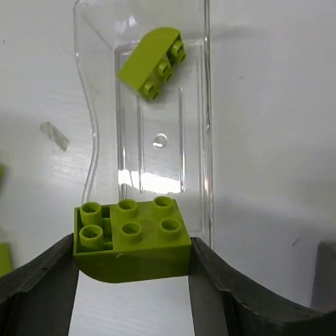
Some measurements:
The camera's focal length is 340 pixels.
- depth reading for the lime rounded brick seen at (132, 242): 132mm
